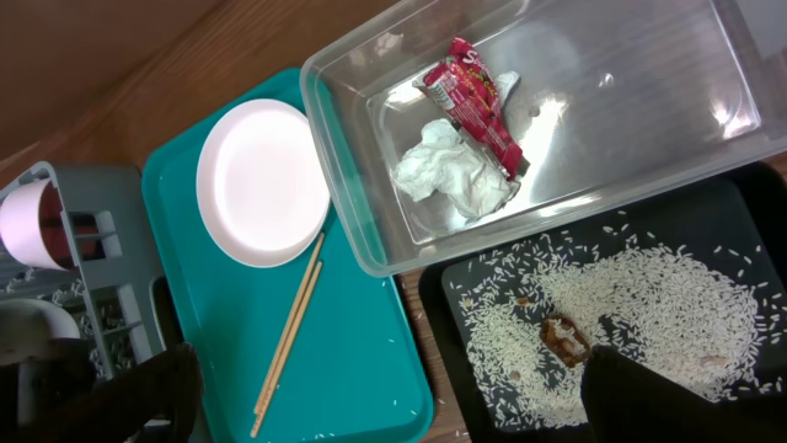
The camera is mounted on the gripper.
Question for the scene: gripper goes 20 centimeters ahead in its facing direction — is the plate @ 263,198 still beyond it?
yes
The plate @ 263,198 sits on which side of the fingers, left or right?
left
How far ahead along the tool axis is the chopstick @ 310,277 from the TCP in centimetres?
about 30.5 centimeters
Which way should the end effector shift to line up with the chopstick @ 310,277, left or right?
left
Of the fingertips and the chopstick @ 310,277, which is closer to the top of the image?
the chopstick @ 310,277
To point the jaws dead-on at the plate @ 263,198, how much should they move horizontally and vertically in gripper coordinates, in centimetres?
14.9 centimeters to the left, 9.9 centimeters down
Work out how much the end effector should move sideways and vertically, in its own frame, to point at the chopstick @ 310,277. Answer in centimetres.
9.0 centimeters to the left, 17.2 centimeters down
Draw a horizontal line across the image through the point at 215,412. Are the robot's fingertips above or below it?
above
